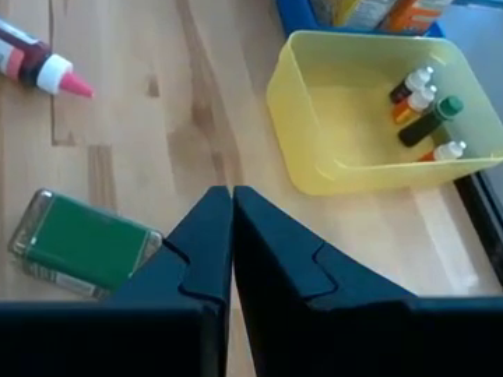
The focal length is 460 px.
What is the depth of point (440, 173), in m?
0.38
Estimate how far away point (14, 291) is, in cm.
27.7
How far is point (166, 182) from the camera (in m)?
0.34
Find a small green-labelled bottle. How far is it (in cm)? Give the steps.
Position in the image: (449, 106)
Endpoints: (401, 142), (460, 99)
Apparent size = √((460 - 401)² + (142 - 99)²) = 73 px
Actual size ≈ 6.4 cm
Depth = focal length × actual size / apparent size = 460 × 6.4 / 73 = 40.3 cm
